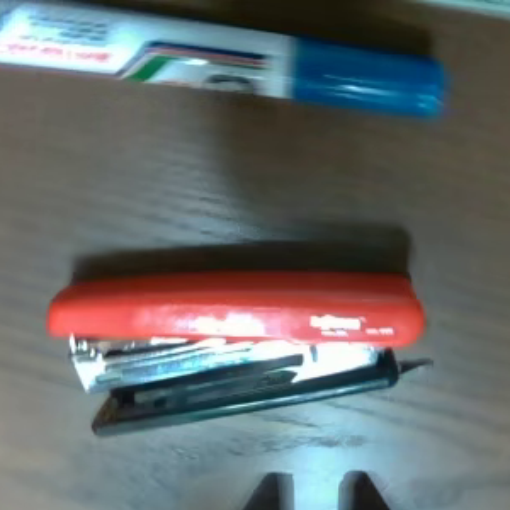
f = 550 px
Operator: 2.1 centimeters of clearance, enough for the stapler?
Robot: no
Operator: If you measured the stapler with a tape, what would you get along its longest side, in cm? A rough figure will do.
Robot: roughly 10 centimeters
